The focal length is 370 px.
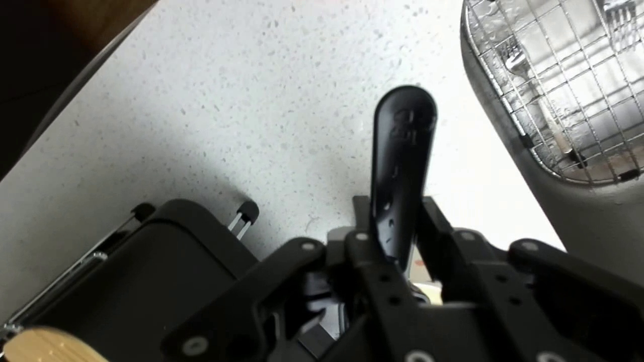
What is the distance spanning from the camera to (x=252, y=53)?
292 millimetres

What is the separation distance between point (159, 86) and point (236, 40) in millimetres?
86

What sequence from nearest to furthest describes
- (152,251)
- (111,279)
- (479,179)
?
1. (111,279)
2. (152,251)
3. (479,179)

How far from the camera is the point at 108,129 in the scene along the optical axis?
35.4 cm

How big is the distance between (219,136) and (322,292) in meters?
0.246

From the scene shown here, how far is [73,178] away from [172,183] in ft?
0.384

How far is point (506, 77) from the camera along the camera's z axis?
47.3 centimetres

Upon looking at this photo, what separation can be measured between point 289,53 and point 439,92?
11.9cm

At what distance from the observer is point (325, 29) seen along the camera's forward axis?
10.73 inches

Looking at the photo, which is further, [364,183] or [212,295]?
[364,183]

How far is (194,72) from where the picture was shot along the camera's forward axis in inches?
12.16

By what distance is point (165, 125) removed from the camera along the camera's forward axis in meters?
0.340

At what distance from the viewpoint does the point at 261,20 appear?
0.913 ft

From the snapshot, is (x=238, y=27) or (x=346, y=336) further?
(x=238, y=27)

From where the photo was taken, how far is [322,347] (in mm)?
328

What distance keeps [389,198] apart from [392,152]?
20mm

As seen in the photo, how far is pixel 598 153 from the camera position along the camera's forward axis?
0.490 m

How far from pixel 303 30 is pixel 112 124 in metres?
0.209

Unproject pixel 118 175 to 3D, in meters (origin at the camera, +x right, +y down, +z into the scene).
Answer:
(-0.212, -0.007, 0.379)

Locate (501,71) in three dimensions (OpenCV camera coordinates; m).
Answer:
(0.226, -0.142, 0.471)

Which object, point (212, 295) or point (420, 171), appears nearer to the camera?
point (420, 171)

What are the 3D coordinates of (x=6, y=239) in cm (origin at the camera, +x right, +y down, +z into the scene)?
(-40.0, 7.2, 46.4)

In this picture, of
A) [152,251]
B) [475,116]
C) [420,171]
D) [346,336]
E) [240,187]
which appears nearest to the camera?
[346,336]
